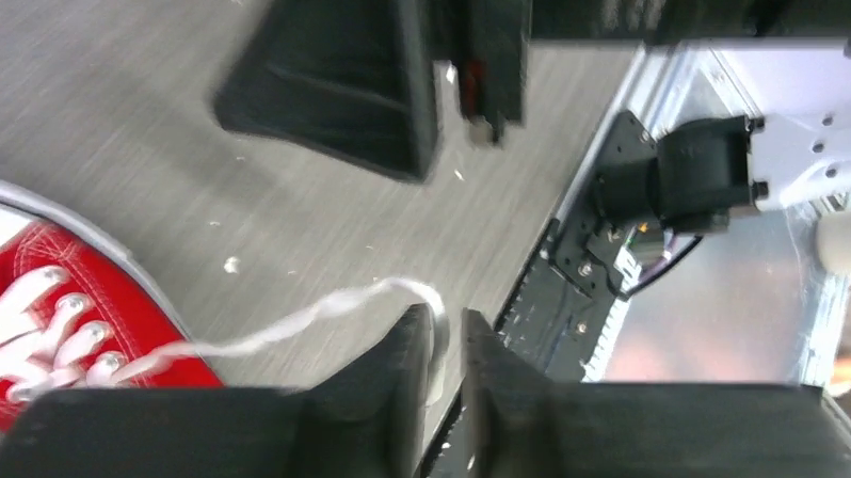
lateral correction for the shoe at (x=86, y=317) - left
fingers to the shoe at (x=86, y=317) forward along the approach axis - 0.034 m
